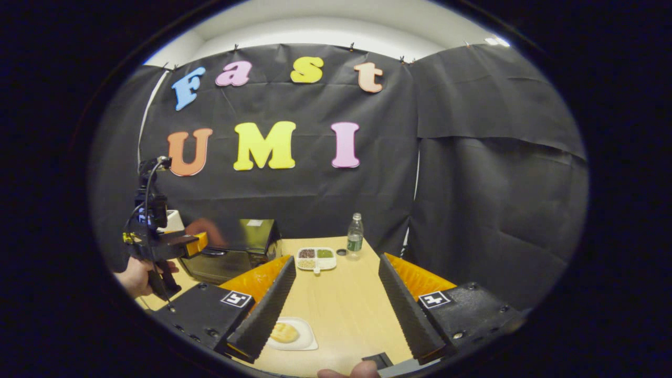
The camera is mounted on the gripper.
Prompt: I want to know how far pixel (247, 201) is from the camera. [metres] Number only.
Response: 0.850

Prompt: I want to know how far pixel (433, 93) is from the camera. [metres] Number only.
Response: 0.710

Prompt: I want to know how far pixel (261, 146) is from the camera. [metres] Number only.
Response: 0.825

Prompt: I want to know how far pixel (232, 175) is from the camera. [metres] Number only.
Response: 0.802

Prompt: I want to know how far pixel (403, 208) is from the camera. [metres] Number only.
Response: 1.005

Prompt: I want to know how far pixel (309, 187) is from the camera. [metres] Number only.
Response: 0.923

